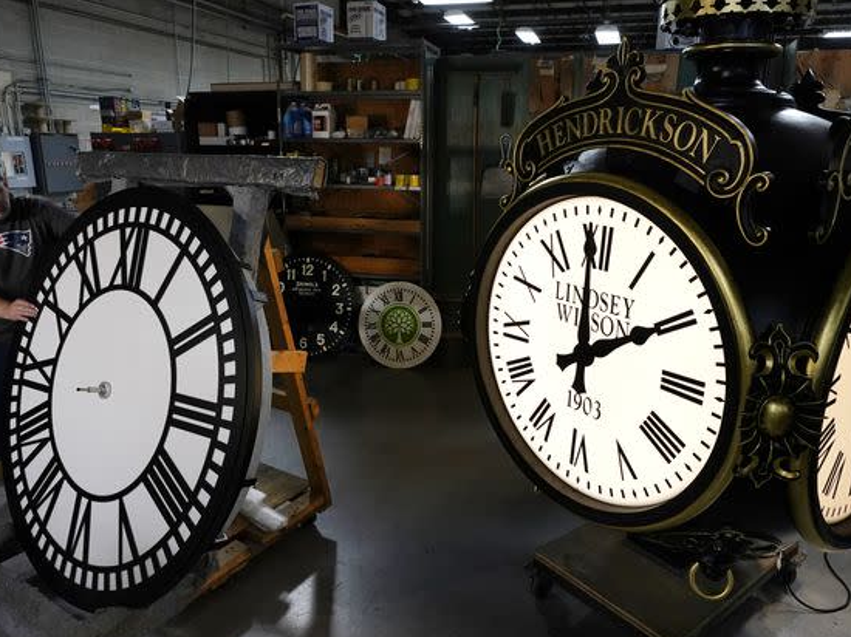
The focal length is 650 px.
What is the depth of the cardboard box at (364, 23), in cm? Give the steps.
Opposite edges: (346, 20), (387, 20)
Actual size ~ 28.5 cm
Size in pixels = 387 - 346 = 41 px
Distance from the camera = focal length * actual size / size in pixels = 650 * 28.5 / 41 = 451.8 cm
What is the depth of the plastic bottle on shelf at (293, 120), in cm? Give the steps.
Opposite edges: (291, 101), (292, 138)
Actual size ~ 27.2 cm
Size in pixels = sqrt((292 - 291)**2 + (138 - 101)**2) = 37 px
Distance from the camera = focal length * actual size / size in pixels = 650 * 27.2 / 37 = 477.8 cm
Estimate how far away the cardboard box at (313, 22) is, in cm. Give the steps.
Opposite edges: (293, 20), (335, 21)
Actual size ~ 29.0 cm
Size in pixels = sqrt((335 - 293)**2 + (21 - 20)**2) = 42 px
Distance from the camera = focal length * actual size / size in pixels = 650 * 29.0 / 42 = 448.8 cm
